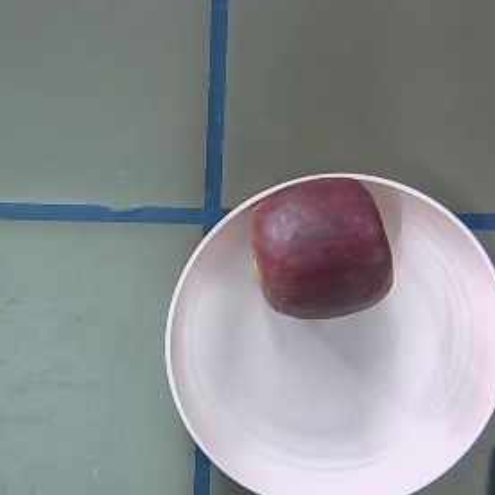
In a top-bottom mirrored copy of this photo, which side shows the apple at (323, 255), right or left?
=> right
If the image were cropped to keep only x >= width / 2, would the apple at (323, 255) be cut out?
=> no
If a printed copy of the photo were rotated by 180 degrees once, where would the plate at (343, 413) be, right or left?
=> left
